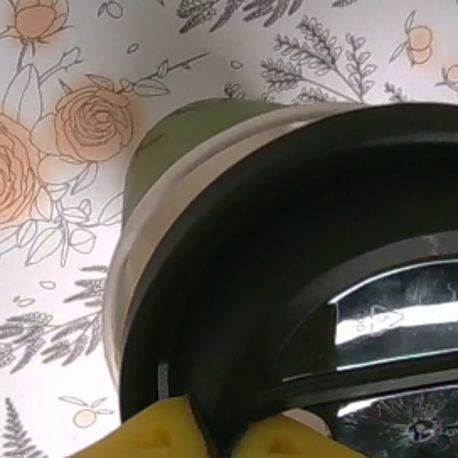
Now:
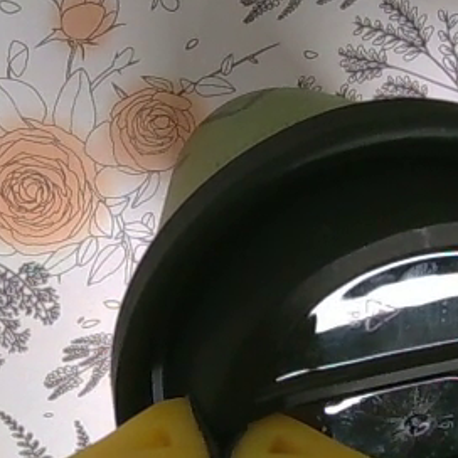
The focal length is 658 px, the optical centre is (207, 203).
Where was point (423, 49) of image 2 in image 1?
[333, 66]
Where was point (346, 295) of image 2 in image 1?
moved
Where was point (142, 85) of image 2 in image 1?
[86, 82]
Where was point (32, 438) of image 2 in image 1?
out of view
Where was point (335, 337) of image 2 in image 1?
moved
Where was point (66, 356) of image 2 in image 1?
[1, 333]
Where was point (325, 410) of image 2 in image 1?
moved
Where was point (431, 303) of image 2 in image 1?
moved
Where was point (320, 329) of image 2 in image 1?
moved
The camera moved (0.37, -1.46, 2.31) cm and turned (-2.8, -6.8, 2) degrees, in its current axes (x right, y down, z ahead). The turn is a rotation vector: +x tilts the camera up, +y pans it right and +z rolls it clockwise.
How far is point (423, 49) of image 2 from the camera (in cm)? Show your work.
In image 1: (333, 66)
Lens distortion: small
Without the rotation = (333, 66) rotated by (2.8, 6.8, -2) degrees = (413, 21)
Parallax in y = 21 − 49 = -28 px
Pixels from centre = 21 − 203 = -182 px
Depth = (focal length × move down − pixels from centre × move ahead) / parallax = (658 × (-1.46) − (-182) × 2.31) / (-28) = (-960.68 − (-420.42)) / (-28) = -540.26 / (-28) = 19.3 cm
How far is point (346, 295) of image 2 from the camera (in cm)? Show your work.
In image 1: it moved, so can't triangulate
Depth ≈ 8.5 cm
